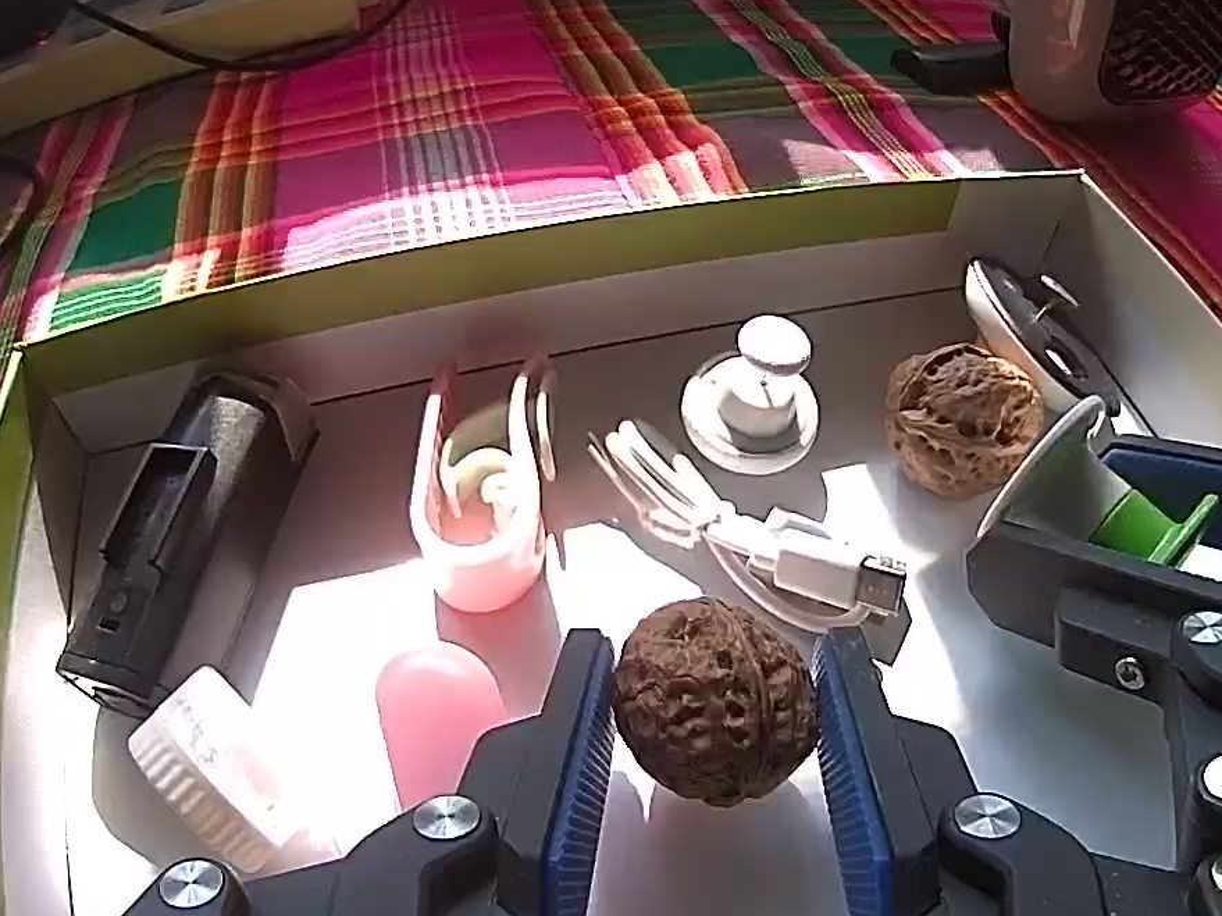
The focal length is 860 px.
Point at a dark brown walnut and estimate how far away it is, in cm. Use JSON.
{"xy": [713, 695], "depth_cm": 10.7}
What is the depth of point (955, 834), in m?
0.076
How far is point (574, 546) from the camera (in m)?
0.153
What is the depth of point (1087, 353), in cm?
18.7
